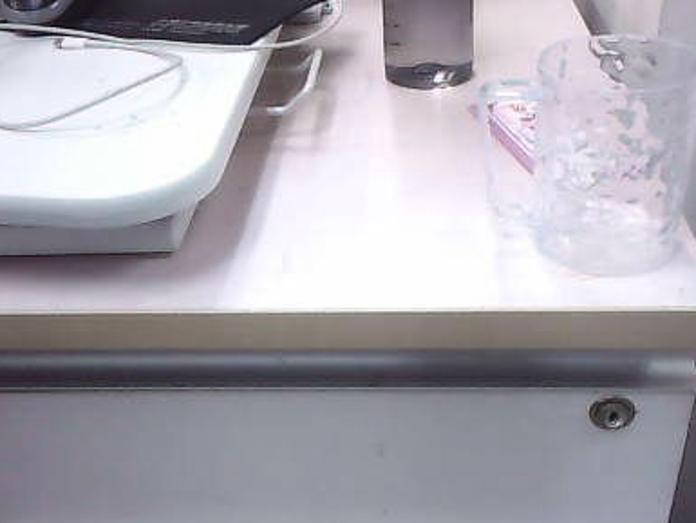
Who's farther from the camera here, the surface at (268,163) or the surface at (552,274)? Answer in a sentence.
Between the surface at (268,163) and the surface at (552,274), the more distant from the lens is the surface at (268,163).
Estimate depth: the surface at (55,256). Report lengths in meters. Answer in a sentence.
The range from the camera to the surface at (55,256) is 0.457 m.
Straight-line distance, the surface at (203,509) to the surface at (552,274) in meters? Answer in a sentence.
The distance of the surface at (203,509) from the surface at (552,274) is about 0.252 m.
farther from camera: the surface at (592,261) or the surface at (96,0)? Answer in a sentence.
Given the surface at (592,261) and the surface at (96,0), the farther one from the lens is the surface at (96,0).
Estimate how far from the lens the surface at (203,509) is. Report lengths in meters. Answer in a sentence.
The camera is separated from the surface at (203,509) by 0.498 m.
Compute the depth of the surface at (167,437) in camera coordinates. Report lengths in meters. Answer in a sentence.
The depth of the surface at (167,437) is 0.465 m.
